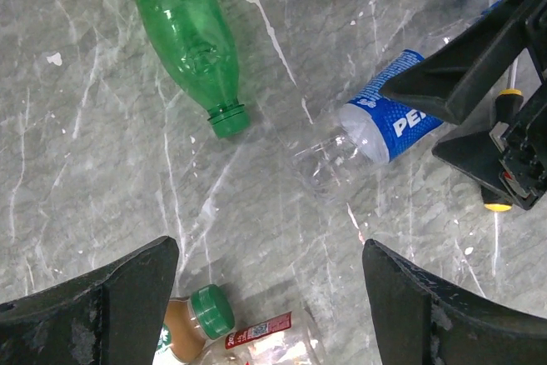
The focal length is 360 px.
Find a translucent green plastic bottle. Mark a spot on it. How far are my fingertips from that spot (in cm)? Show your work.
Where the fingertips would meet: at (269, 244), depth ≈ 14.9 cm
Translucent green plastic bottle: at (187, 29), depth ≈ 25.5 cm
Ahead = object depth − fingertip depth = 25.5 − 14.9 = 10.6 cm
Right of the fingertips ≈ -6.3 cm
Down from the fingertips ≈ -14.1 cm
Distance = √(ahead² + right² + down²) = √(10.6² + (-6.3)² + (-14.1)²) = 18.7 cm
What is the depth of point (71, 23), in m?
0.30
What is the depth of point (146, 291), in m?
0.12
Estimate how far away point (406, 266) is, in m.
0.11
